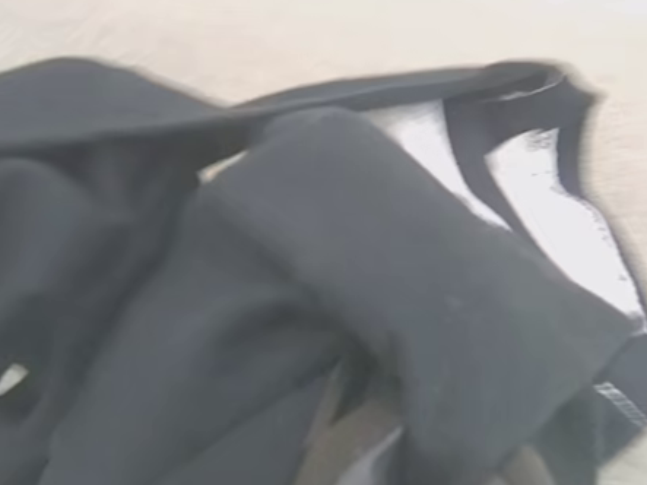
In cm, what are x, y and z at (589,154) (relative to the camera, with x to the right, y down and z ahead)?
(10.1, -3.3, 26.5)

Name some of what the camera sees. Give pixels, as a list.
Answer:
- garment (275, 306)

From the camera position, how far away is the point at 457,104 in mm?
226

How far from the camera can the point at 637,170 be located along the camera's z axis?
25.7 cm

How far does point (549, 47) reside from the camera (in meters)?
0.301

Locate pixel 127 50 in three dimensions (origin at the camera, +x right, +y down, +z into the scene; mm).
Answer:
(-90, -90, 349)

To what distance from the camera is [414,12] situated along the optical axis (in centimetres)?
33.2

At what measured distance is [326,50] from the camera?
0.324 meters

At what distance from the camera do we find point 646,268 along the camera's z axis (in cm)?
23.4

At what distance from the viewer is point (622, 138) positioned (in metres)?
0.267

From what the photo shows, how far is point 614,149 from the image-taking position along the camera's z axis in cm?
26.4
